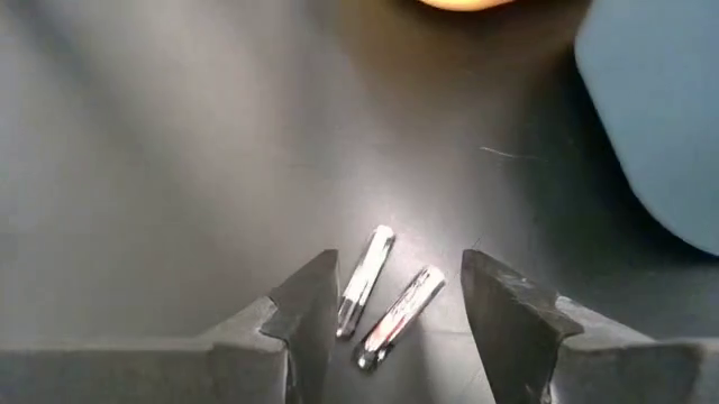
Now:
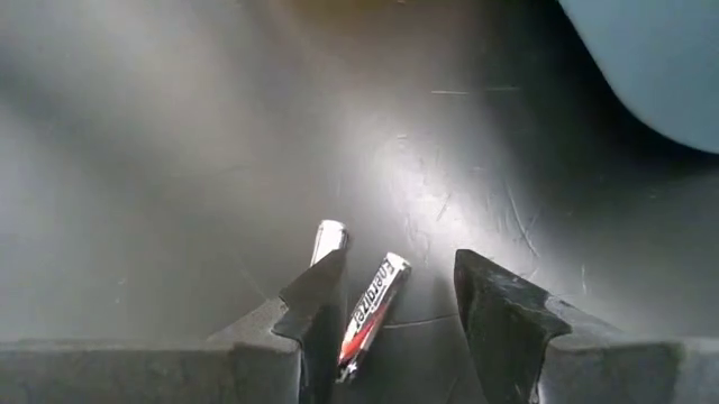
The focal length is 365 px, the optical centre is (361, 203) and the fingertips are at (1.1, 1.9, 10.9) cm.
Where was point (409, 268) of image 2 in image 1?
[443, 282]
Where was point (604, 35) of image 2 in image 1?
[628, 136]
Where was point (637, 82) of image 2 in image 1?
[650, 176]
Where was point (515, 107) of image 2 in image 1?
[546, 176]
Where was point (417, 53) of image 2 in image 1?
[466, 116]
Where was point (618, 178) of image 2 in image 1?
[623, 255]
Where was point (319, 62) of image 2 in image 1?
[377, 107]
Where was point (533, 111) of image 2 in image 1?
[560, 183]
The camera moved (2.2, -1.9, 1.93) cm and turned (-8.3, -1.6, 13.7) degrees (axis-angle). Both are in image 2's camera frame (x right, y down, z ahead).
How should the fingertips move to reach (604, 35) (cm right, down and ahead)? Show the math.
Same point in image 1: (628, 136)
Lens distortion: small
Without the rotation = (628, 136) rotated by (8.3, 1.6, -13.7) degrees = (627, 9)
Shift in y = 9 - 35 = -26 px
Pixels from centre = 9 - 203 = -194 px
Depth = (focal length * move down - pixels from centre * move ahead) / shift = (365 * (-1.9) - (-194) * 1.93) / (-26) = (-693.5 - (-374.42)) / (-26) = -319.08 / (-26) = 12.3 cm
Right of the camera: about 8.3 cm
Down from the camera: about -5.8 cm
Offset = (right, down, depth) - fingertips = (8.3, -5.8, 12.3) - (1.1, 1.9, 10.9) = (7.2, -7.7, 1.4) cm
Between the fingers? no
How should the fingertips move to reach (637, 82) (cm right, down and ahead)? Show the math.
Same point in image 1: (650, 176)
Lens distortion: small
Without the rotation = (650, 176) rotated by (8.3, 1.6, -13.7) degrees = (656, 47)
Shift in y = 47 - 82 = -35 px
Pixels from centre = 47 - 203 = -156 px
Depth = (focal length * move down - pixels from centre * move ahead) / shift = (365 * (-1.9) - (-156) * 1.93) / (-35) = (-693.5 - (-301.08)) / (-35) = -392.42 / (-35) = 11.2 cm
Right of the camera: about 8.6 cm
Down from the camera: about -3.8 cm
Offset = (right, down, depth) - fingertips = (8.6, -3.8, 11.2) - (1.1, 1.9, 10.9) = (7.5, -5.7, 0.3) cm
Between the fingers? no
